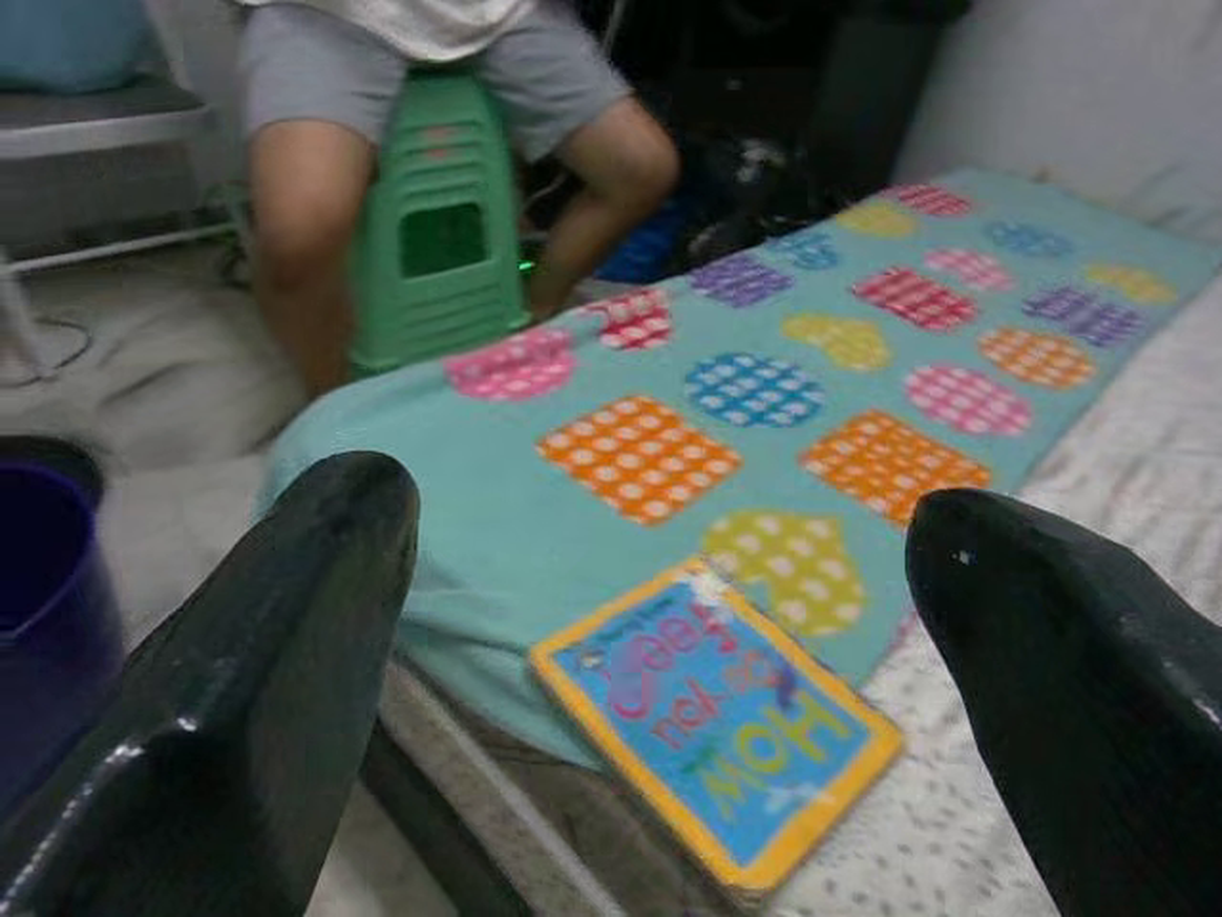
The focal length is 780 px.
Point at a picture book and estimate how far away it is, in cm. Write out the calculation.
Pixel: (716, 715)
Opposite edges: (599, 612), (830, 826)
Size in the image = √((830 - 599)² + (826 - 612)²) = 315 px
True size ≈ 18.4 cm
Distance from the camera = focal length · true size / size in the image = 780 · 18.4 / 315 = 45.6 cm
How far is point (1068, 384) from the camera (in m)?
0.85
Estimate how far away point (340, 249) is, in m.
0.89
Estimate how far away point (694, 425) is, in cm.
70.7
